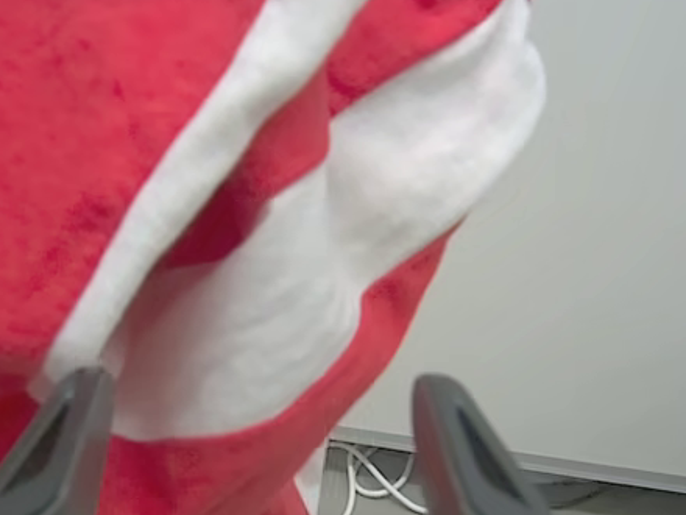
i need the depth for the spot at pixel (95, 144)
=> 9.9 cm
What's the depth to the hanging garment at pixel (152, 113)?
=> 9.8 cm
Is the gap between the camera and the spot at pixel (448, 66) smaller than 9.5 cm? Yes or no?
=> no
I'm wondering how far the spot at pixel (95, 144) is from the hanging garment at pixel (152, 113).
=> 0.9 cm
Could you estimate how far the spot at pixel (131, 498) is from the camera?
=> 10.9 cm
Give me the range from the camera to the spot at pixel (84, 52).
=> 10.4 cm
